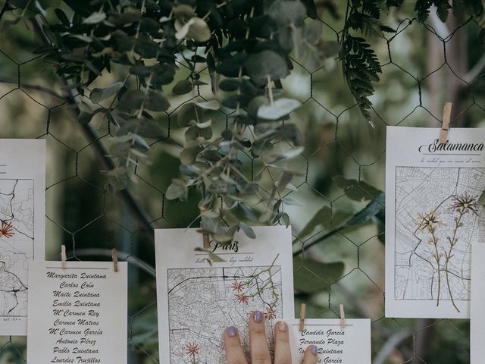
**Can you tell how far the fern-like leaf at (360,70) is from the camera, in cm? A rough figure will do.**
It's about 85 cm away.

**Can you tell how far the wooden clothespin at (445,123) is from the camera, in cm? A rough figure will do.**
It's about 92 cm away.

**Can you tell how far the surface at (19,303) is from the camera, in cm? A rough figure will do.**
It's about 93 cm away.

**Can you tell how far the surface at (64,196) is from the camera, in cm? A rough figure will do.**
It's about 93 cm away.

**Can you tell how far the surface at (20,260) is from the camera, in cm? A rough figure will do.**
It's about 93 cm away.

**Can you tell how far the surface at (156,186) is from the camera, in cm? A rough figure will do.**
It's about 93 cm away.

